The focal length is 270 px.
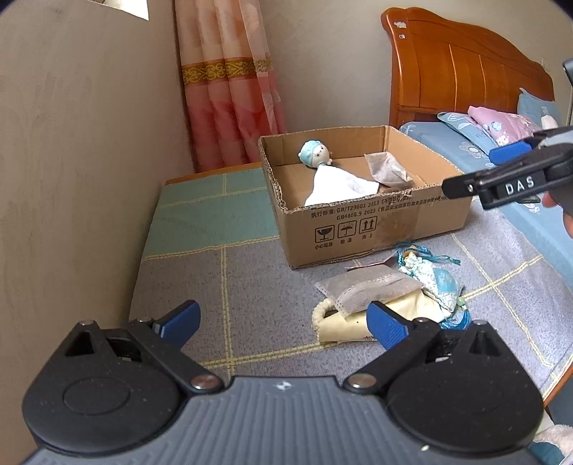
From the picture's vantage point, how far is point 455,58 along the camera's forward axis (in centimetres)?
91.2

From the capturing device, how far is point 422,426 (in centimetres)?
4.0

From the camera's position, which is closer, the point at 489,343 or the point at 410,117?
the point at 489,343

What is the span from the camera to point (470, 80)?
37.97 inches

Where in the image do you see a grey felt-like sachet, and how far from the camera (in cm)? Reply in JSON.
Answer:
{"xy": [369, 288], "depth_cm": 22.3}

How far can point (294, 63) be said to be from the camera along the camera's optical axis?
1.02 m

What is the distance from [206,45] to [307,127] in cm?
69.8

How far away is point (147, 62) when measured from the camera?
39.3cm

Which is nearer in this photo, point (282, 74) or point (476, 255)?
point (476, 255)

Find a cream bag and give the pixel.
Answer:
(403, 312)

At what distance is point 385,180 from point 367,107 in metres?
1.09

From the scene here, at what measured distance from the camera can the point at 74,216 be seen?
0.640 feet

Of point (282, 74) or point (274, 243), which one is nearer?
point (274, 243)

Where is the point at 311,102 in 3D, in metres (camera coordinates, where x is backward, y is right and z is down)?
(-1.148, 0.138, -0.658)

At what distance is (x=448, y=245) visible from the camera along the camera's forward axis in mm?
295

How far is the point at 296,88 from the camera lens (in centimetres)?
109.3

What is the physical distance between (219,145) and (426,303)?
0.77 m

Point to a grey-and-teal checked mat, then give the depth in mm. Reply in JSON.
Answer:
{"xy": [229, 258], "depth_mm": 307}

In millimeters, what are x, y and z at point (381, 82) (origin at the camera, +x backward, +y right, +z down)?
(-1119, 501, -808)

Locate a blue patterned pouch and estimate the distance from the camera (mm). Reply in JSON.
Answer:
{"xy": [439, 281], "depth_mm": 229}

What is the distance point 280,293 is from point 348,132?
330mm
